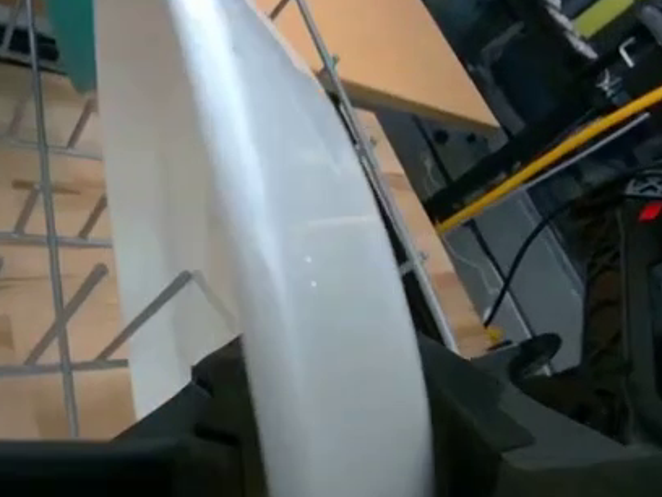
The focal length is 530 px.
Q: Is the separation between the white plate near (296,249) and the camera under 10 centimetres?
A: yes
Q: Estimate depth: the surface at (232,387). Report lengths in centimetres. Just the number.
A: 7.2
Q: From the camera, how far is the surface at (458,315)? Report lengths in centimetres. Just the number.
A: 57.9
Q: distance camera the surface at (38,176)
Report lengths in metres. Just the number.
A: 0.312
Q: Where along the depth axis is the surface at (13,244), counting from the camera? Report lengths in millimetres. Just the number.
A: 281
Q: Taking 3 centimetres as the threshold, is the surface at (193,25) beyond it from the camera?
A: yes
